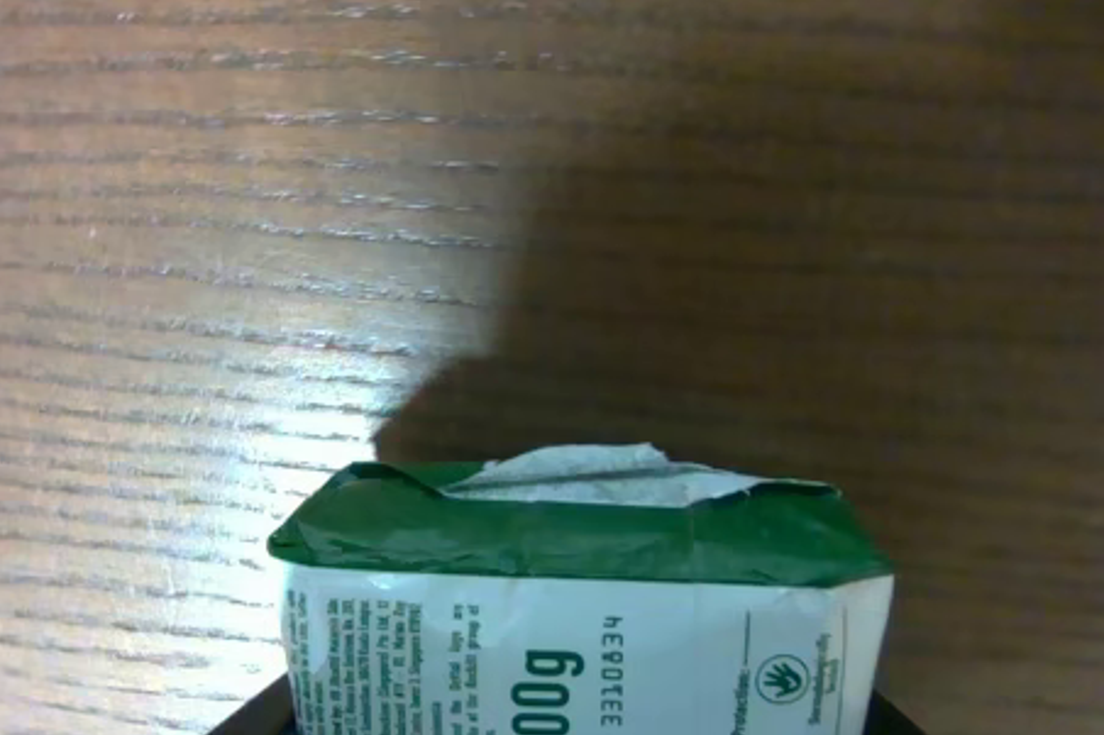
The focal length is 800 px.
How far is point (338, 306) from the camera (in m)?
0.089
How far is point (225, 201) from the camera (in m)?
0.087
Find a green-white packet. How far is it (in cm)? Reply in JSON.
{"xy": [584, 616], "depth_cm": 6.6}
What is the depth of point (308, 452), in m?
0.095
